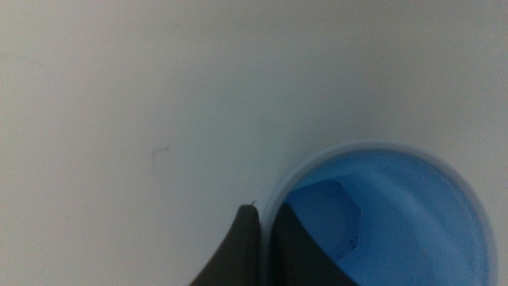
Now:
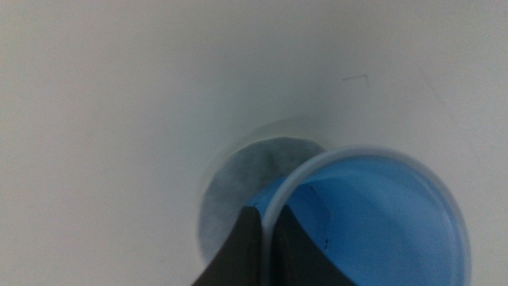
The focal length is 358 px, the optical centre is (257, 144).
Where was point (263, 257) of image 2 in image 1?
on the gripper
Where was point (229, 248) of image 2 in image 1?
on the gripper
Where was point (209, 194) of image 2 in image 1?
out of view
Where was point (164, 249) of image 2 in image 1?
out of view
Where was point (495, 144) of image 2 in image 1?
out of view
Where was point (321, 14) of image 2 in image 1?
out of view
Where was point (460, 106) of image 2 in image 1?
out of view
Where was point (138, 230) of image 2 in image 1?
out of view
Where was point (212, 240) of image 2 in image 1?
out of view
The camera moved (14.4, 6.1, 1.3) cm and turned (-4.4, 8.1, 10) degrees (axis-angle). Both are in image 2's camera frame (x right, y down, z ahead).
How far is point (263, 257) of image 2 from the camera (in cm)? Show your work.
Match in image 1: it moves with the camera, so can't triangulate
Estimated depth ≈ 10.4 cm
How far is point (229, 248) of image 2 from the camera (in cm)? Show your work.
Match in image 1: it moves with the camera, so can't triangulate
Estimated depth ≈ 8.9 cm
